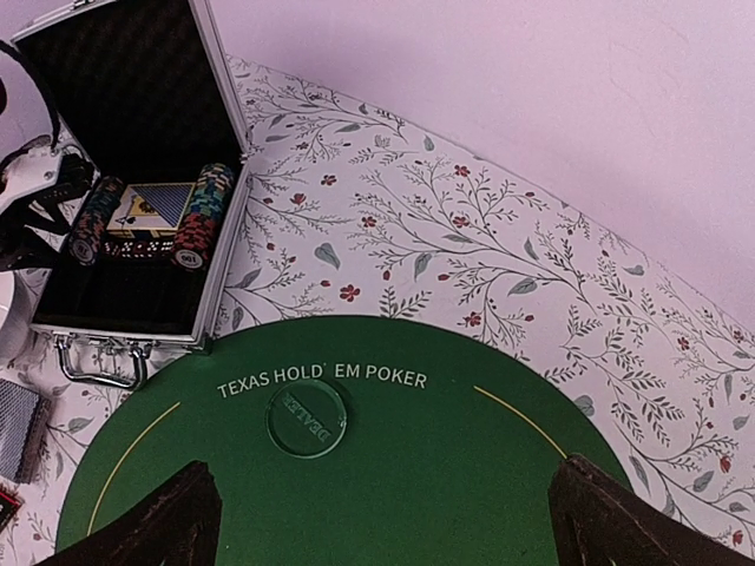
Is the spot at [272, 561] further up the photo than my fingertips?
No.
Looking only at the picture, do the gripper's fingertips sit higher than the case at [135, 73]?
No.
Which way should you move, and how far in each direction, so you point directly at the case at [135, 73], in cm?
22.6 cm to the left, 13.7 cm up.
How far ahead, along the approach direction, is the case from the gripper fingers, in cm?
28.3 cm.
